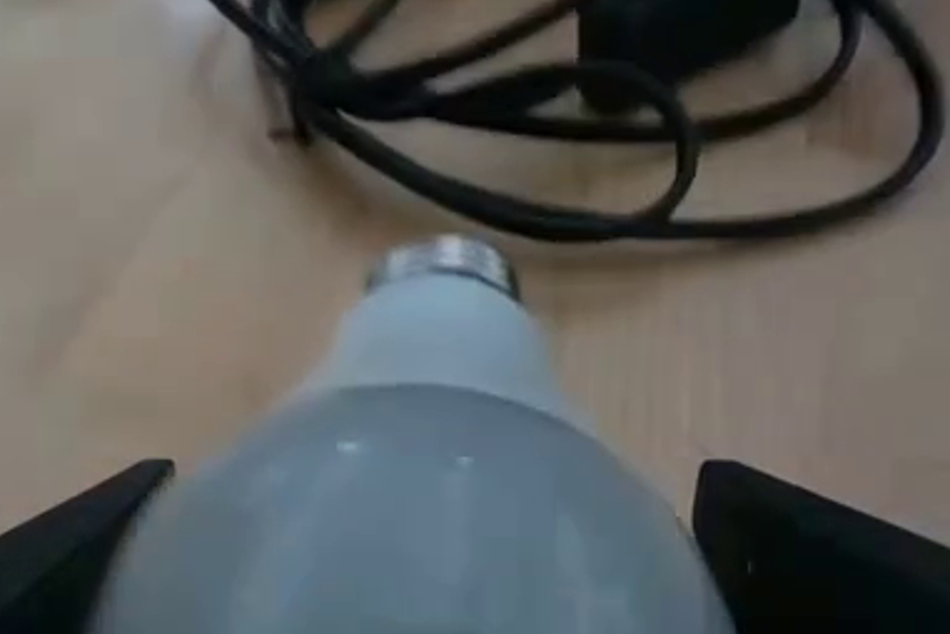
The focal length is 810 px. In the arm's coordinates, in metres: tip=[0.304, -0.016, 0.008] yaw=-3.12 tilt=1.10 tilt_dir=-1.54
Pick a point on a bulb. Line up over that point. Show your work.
Bulb: pixel (410, 620)
Going straight down, the gripper lands at: (437, 495)
Gap right in the image ≈ -0.006 m
Gap up in the image ≈ -0.031 m
Image right, in the arm's axes = (cos(yaw), sin(yaw)) = (cos(-3.12), sin(-3.12)) = (-1.000, -0.022)
Image up, in the arm's axes = (-sin(yaw), cos(yaw)) = (0.022, -1.000)
Move = gap right · image right + gap up · image up = -0.006 · (-1.000, -0.022) + (-0.031) · (0.022, -1.000) = (0.005, 0.031) m
Target = tip + move = (0.304, -0.016) + (0.005, 0.031) = (0.309, 0.015) m
Distance to move = √(0.005² + 0.031²) = 0.031 m
Lined up to begin with (within 0.02 m)? 0.031 ≥ 0.02, so no
